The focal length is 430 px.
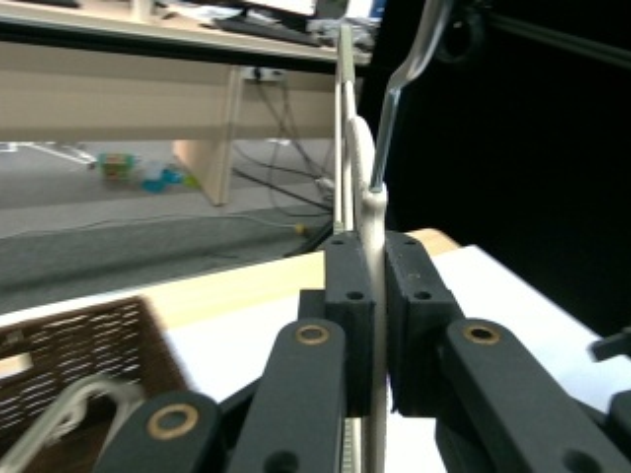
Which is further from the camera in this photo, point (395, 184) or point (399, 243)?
point (395, 184)

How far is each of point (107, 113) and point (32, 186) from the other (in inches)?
21.38

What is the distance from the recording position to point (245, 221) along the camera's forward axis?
6.237ft

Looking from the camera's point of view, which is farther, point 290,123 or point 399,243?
point 290,123

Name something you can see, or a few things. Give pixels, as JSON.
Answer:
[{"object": "metal hook", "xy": [409, 79]}]

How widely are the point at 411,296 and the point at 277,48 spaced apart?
1.307m

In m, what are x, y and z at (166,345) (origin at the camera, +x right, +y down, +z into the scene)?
(-0.110, 0.081, 0.322)

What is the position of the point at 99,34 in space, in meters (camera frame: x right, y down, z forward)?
(-0.474, -0.445, 0.958)

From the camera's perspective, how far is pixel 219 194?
193.8 cm

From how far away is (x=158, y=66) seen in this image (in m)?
1.504

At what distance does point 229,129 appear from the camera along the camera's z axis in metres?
1.766

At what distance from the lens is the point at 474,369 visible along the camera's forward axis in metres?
0.062

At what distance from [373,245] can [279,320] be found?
44.9 centimetres

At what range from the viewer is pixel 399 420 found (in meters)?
0.449

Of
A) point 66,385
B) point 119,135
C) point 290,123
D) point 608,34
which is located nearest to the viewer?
point 66,385

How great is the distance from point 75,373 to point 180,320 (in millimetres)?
175

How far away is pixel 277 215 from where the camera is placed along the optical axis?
199.6cm

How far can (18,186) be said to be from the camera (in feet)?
5.752
